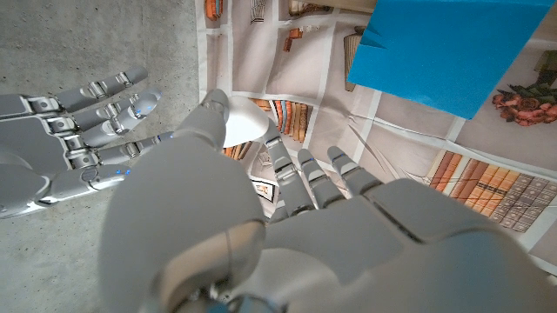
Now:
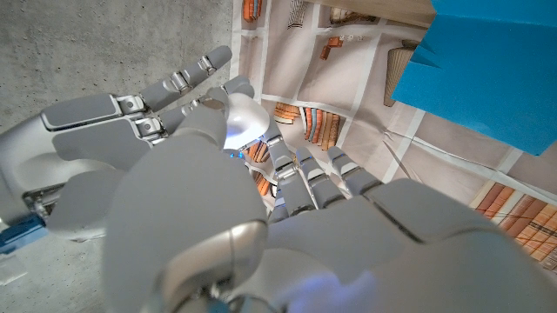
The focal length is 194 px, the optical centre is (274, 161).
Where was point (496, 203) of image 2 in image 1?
[449, 170]
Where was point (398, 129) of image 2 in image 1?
[360, 111]
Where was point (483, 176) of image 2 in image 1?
[436, 147]
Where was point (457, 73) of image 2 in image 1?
[400, 52]
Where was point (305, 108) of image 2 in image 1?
[274, 101]
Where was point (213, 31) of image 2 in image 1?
[177, 32]
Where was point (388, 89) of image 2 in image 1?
[346, 74]
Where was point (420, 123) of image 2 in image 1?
[379, 104]
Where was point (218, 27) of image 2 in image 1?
[181, 27]
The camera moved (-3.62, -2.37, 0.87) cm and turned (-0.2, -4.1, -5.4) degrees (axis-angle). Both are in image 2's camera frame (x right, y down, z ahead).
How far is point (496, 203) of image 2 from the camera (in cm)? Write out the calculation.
Same point in image 1: (449, 170)
Lens distortion: small
Without the rotation = (449, 170) rotated by (0.2, 4.1, 5.4) degrees = (474, 188)
Disparity in x = 474 − 496 = -22 px
Pixels from centre = 474 − 274 = 200 px
Depth = (focal length × move right − pixels from centre × move ahead) ÷ disparity = (194 × (-3.62) − 200 × 0.87) ÷ (-22) = (-702.28 − 174) ÷ (-22) = -876.28 ÷ (-22) = 39.8 cm
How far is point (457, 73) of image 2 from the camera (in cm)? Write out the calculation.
Same point in image 1: (400, 52)
Lens distortion: small, but non-square pixels can throw off triangulation
Depth by eye ≈ 31.5 cm
